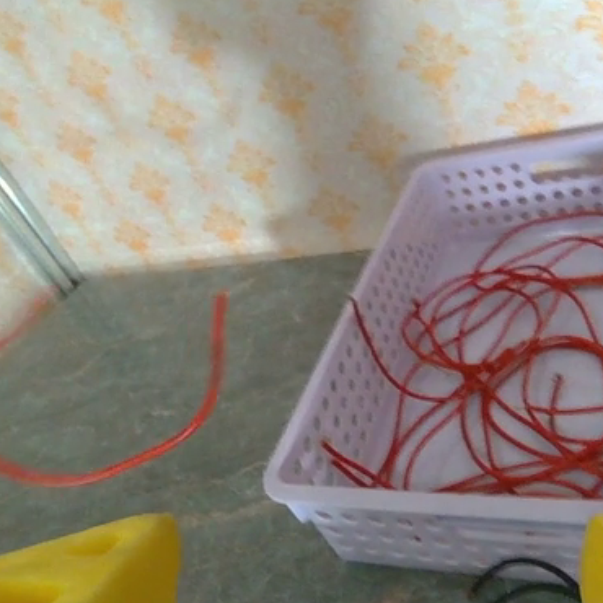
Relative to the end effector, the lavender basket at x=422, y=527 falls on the right.
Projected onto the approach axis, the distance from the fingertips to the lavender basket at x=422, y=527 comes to 0.16 meters.
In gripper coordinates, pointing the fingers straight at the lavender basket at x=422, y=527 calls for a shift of 0.02 meters right and 0.15 meters down.
